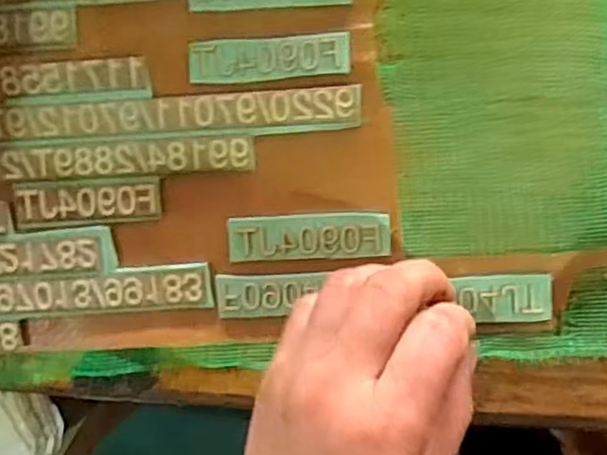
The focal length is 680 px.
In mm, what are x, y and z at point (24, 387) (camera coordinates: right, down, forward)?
(-138, 79, 341)

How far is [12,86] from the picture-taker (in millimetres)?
311

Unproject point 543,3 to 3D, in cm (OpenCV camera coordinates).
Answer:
(10.0, -9.3, 27.9)

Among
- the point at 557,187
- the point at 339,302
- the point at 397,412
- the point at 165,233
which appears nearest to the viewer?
the point at 397,412

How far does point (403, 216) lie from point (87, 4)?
16.7 cm

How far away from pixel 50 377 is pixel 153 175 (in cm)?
11.3

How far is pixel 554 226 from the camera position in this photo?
0.970 feet

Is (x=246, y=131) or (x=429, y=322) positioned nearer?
(x=429, y=322)

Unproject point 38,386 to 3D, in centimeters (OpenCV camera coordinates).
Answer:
(-12.9, 7.7, 33.7)

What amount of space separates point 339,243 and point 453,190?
0.183 ft

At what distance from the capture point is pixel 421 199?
30.2 centimetres

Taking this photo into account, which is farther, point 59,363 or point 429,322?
point 59,363

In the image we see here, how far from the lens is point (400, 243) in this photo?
0.307 metres

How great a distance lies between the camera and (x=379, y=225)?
0.302 metres

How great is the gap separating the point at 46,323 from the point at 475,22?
24.1 cm

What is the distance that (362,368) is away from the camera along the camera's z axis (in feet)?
0.749

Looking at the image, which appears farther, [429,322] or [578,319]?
[578,319]

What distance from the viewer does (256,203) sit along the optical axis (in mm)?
318

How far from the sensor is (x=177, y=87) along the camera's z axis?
30.8 cm

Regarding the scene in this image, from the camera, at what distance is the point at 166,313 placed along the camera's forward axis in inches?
12.68

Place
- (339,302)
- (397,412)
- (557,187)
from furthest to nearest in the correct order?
(557,187), (339,302), (397,412)

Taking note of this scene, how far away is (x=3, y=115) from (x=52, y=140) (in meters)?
0.025

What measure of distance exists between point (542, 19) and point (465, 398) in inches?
6.25
